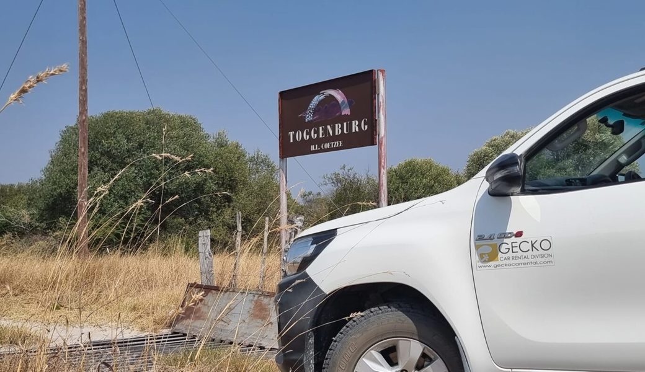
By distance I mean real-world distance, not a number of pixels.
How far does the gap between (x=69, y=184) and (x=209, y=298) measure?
2004 cm

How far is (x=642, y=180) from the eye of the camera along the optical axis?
2656mm

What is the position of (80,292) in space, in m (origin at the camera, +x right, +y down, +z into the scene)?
(-1.47, 0.65, 3.57)

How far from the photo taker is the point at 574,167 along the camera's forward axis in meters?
3.05

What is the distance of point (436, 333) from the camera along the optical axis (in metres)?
3.02

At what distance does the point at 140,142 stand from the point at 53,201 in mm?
4400

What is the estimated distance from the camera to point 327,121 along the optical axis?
10281mm

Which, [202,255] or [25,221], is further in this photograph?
[202,255]

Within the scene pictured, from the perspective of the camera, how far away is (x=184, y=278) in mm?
9938

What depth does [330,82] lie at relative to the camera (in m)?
10.2

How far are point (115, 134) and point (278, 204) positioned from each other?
32.1 ft

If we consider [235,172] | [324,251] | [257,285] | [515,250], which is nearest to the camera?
[515,250]

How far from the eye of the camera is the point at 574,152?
3.04 metres

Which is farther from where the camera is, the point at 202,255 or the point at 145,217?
the point at 145,217

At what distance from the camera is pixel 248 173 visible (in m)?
29.1

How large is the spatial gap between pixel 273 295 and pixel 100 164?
2056cm

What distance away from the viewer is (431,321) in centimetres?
306

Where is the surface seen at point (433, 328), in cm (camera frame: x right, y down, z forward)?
(57, 74, 304)

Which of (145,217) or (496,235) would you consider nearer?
(496,235)

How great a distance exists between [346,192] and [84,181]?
673 cm

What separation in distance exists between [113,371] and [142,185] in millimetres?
21857

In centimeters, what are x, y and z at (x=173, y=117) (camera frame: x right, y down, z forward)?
(-703, -323, 2775)

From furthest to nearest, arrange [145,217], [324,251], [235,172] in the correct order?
1. [235,172]
2. [145,217]
3. [324,251]
